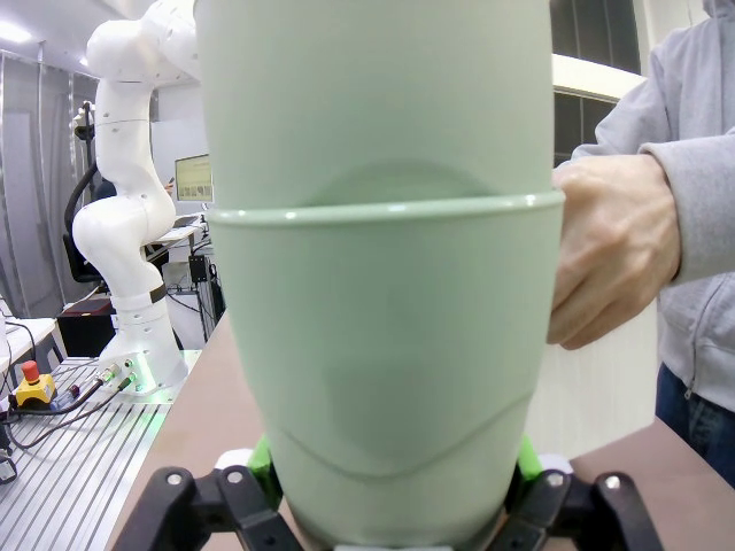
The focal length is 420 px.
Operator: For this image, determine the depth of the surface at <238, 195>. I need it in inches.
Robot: 2.5 in
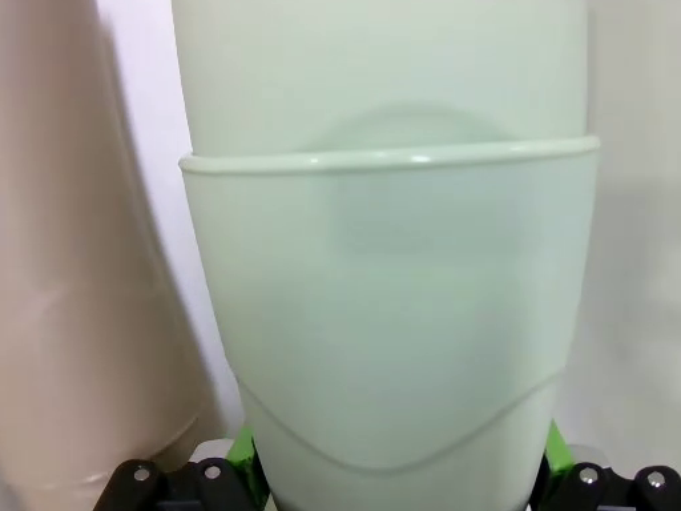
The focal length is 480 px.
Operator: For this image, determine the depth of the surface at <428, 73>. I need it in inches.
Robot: 2.0 in
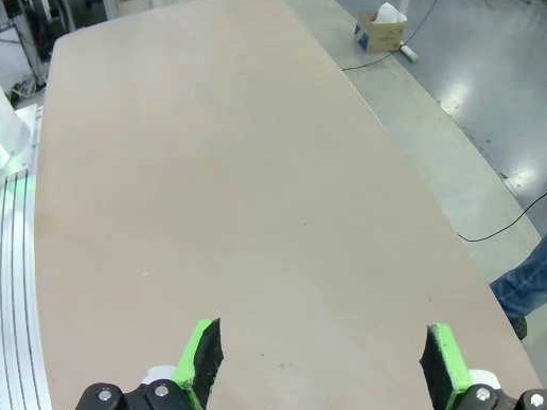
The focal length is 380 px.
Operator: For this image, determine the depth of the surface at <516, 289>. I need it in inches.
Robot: 41.5 in
